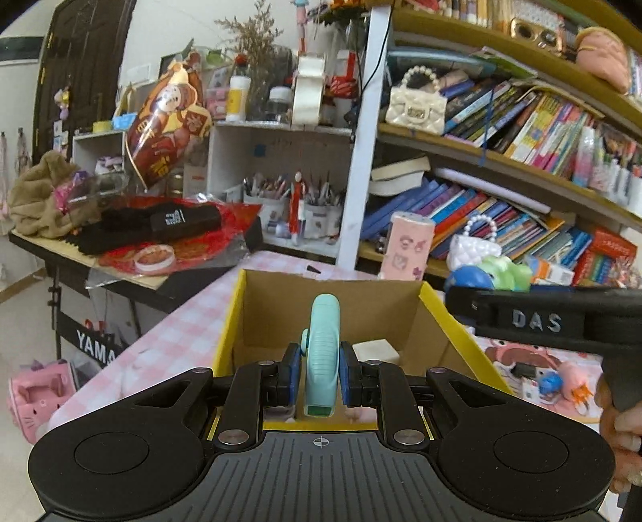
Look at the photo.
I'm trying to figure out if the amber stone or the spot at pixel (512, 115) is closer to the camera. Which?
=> I can't answer that: there isn't an amber stone in the photo.
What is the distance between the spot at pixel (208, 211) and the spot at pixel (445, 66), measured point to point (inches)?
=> approx 24.2 inches
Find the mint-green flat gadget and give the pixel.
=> (322, 353)
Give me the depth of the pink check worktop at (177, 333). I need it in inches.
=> It's roughly 15.2 inches from the lens.
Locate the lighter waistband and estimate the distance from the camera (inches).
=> I don't see any lighter waistband in this image.
